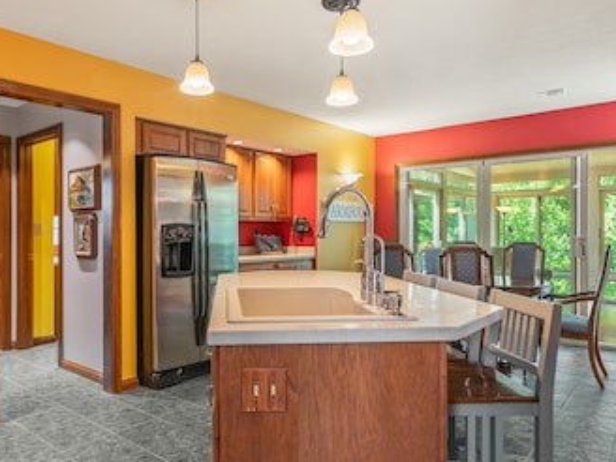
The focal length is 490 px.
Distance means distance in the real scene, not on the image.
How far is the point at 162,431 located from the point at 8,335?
2.69 metres

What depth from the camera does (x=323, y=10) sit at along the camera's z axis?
9.41 ft

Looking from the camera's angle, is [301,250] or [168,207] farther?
[301,250]

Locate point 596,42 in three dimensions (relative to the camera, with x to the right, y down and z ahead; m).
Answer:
(1.94, -1.29, 3.56)

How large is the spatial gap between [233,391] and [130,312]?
2560 millimetres

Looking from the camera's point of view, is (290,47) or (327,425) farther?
(290,47)

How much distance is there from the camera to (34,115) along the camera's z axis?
4224 millimetres

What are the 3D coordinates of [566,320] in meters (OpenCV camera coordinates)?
(2.09, 0.74, 4.24)

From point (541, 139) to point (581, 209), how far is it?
0.85 m

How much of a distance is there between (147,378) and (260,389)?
262 cm

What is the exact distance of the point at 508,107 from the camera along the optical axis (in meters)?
5.38

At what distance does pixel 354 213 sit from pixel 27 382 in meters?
4.09

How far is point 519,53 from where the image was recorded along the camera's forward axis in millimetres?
3718

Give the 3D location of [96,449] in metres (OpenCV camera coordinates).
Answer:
(-1.16, 1.19, 2.52)

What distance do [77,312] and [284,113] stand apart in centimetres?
290

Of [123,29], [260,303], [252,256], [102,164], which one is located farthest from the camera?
[252,256]

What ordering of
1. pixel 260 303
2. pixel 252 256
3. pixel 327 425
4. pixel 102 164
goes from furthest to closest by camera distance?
pixel 252 256, pixel 102 164, pixel 260 303, pixel 327 425

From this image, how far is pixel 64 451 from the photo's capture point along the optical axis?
2.49 m

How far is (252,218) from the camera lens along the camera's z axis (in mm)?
5380

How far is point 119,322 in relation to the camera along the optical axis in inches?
137

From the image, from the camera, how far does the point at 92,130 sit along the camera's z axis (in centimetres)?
368

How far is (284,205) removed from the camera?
5844 millimetres

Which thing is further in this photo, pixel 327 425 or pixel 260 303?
pixel 260 303
